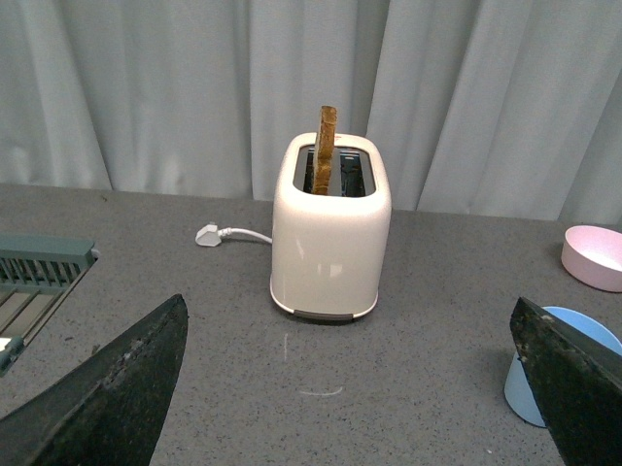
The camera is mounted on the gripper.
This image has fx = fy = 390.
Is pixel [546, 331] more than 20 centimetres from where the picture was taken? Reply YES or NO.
NO
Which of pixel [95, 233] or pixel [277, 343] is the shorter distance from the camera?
pixel [277, 343]
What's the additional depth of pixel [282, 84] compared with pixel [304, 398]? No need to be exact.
23 centimetres
